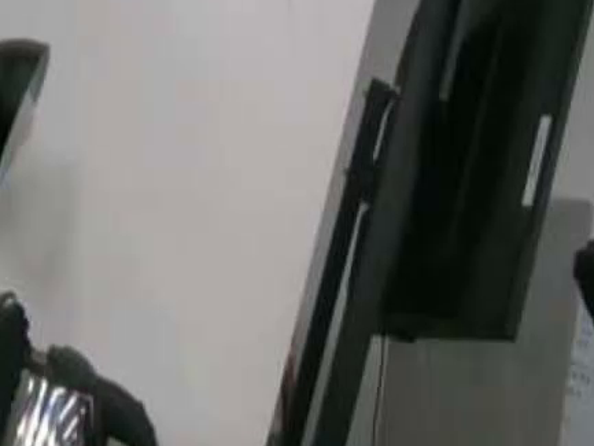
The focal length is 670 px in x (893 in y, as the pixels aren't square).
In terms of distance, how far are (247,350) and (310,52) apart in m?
0.275

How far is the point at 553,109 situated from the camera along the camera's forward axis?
2.463ft

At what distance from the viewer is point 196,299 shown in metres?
0.778

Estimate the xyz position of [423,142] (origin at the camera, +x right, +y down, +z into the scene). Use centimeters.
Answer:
(16.8, -8.2, 91.8)

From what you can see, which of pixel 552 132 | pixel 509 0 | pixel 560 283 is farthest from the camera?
pixel 560 283

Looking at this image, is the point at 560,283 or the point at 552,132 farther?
the point at 560,283

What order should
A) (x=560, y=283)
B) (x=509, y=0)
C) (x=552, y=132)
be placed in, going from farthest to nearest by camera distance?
1. (x=560, y=283)
2. (x=509, y=0)
3. (x=552, y=132)

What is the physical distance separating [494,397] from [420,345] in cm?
21.3

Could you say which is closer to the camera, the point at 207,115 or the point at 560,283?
the point at 207,115

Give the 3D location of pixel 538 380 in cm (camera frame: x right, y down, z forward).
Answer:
(55.7, 27.5, 160.0)

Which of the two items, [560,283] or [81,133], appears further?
[560,283]

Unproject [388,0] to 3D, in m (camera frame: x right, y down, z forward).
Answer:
(0.365, -0.673, 2.738)

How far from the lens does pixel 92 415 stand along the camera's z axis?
65.9cm

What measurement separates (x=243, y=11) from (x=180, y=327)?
0.293 m

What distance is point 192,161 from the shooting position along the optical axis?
2.589ft

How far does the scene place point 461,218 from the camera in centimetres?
84.5

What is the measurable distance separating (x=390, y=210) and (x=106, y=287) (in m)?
0.376

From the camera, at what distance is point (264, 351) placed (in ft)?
2.553

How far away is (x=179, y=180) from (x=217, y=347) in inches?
6.10

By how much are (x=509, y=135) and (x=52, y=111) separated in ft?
1.771

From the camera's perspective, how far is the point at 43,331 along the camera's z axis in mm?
770

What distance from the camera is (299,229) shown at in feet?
2.593

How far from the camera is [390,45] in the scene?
2.723 m
